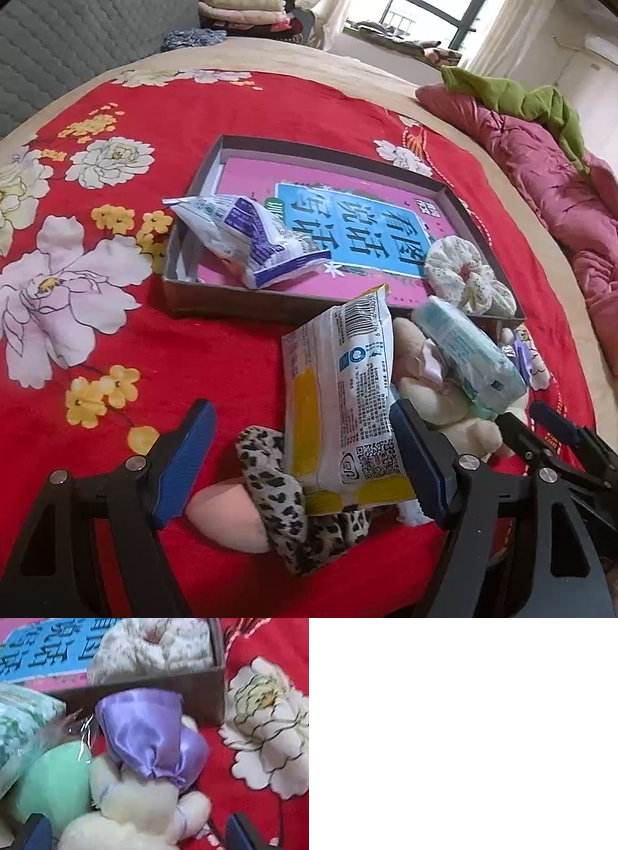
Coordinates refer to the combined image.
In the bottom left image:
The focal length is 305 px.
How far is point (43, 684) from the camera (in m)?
0.238
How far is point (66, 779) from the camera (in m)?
0.134
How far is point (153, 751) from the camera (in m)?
0.125
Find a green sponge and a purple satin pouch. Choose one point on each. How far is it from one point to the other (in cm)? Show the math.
Green sponge: pixel (55, 787), depth ≈ 13.0 cm
Purple satin pouch: pixel (148, 732), depth ≈ 12.8 cm
Gap in the image plane ≈ 4.8 cm
Depth gap = 13.0 - 12.8 = 0.2 cm
Straight-line distance = √(gap in the image plane² + depth gap²) = √(4.8² + 0.2²) = 4.8 cm
